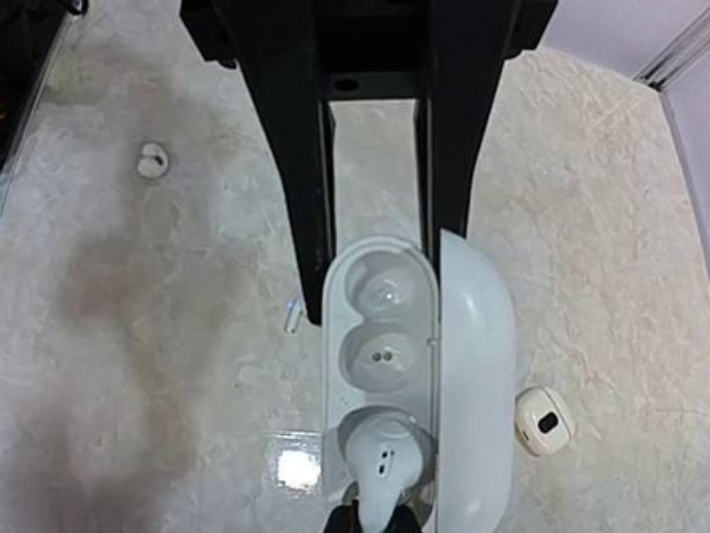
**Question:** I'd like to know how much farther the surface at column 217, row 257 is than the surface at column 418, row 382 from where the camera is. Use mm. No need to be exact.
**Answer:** 279

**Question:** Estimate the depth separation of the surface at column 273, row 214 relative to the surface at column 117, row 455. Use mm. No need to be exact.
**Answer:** 93

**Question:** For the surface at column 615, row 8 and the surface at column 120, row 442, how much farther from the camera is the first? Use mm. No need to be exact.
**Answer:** 261

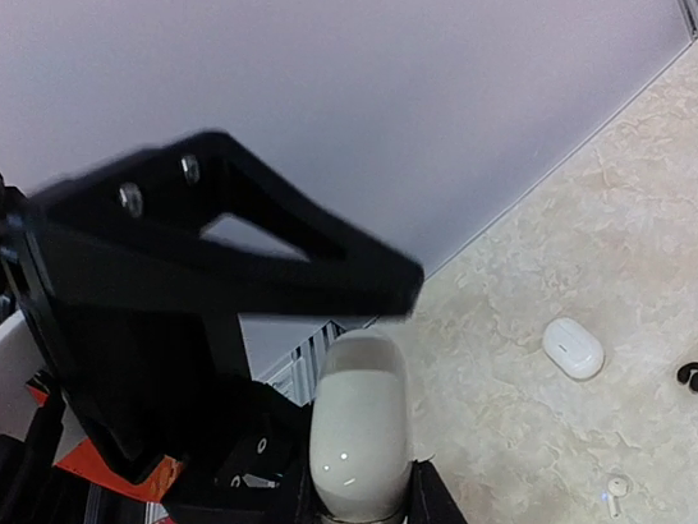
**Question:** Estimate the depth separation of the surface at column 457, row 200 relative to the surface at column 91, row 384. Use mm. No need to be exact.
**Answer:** 446

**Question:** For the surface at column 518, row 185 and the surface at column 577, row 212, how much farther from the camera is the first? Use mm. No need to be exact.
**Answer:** 121

